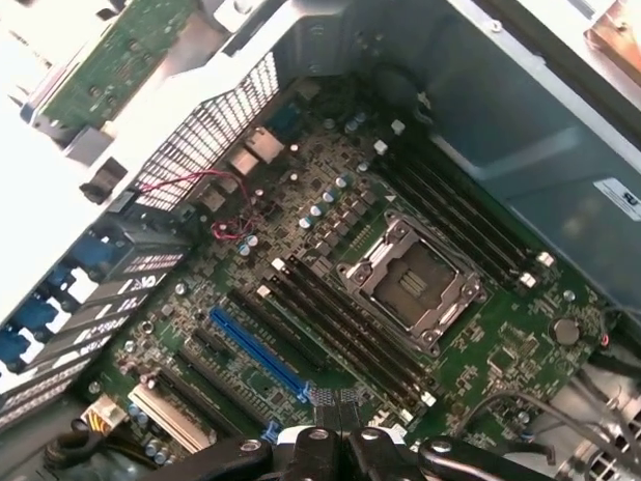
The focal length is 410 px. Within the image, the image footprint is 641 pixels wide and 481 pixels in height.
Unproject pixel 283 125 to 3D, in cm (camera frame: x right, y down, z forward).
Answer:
(-2.8, -8.8, 31.3)

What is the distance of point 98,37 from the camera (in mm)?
251

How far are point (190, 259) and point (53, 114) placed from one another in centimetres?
13.2

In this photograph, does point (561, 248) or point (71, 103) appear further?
point (561, 248)

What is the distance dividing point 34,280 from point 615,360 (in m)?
0.40

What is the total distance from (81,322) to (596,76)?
0.28 meters

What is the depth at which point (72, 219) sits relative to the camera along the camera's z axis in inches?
6.40

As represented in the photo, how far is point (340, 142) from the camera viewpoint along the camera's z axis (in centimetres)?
31.8

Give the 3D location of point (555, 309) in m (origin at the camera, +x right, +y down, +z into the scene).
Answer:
(0.184, 0.054, 0.318)

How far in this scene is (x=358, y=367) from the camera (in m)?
0.31

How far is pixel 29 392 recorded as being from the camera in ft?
0.77

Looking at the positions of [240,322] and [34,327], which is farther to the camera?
[240,322]

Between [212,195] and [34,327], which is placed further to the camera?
[212,195]

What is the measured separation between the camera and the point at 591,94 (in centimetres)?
17.0

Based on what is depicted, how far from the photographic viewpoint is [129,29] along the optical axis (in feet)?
0.86

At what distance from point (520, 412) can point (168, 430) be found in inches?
10.50

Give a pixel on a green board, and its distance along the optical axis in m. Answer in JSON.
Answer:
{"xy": [121, 60], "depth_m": 0.277}

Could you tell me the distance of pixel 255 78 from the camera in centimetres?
23.3
